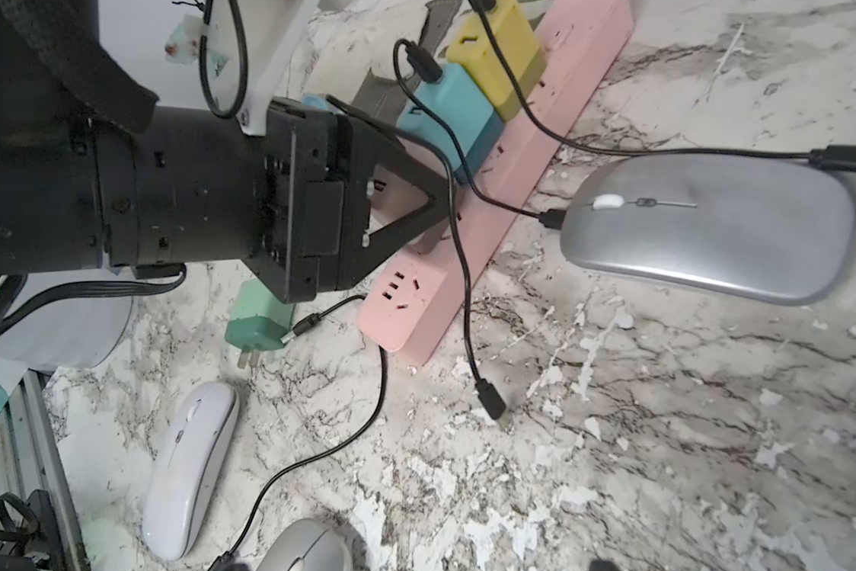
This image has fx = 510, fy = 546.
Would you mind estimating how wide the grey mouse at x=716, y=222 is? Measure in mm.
55mm
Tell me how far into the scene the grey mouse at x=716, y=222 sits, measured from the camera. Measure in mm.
209mm
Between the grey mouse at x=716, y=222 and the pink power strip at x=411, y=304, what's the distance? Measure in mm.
143mm
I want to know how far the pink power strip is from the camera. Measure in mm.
275mm
